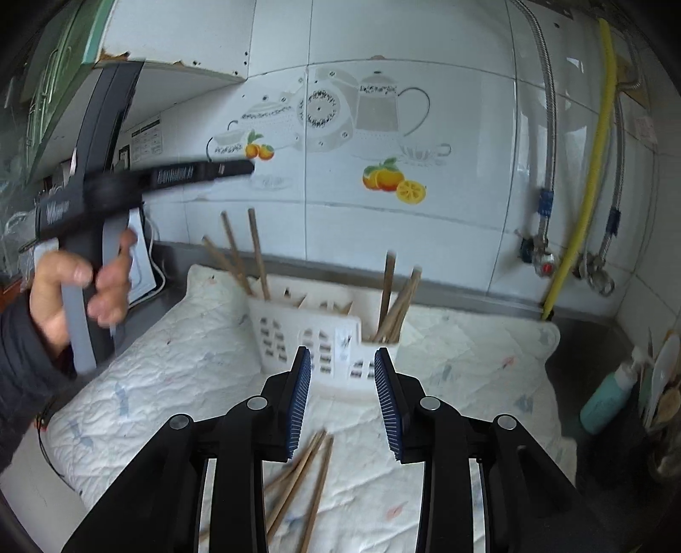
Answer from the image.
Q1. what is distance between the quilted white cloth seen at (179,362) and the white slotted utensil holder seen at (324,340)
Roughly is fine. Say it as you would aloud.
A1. two hundred seventy-seven millimetres

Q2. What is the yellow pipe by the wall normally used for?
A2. Carrying gas

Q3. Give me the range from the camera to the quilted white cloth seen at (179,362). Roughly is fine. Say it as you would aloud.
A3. three hundred seventy-nine millimetres

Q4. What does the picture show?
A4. A gripper faces a white slotted holder with wooden sticks on a quilted cloth in a tiled kitchen, while a hand holds a dark device at the left.

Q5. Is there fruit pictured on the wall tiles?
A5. Yes, the tiles are decorated with fruit.

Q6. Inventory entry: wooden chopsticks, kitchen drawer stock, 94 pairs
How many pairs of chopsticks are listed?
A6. 94 pairs

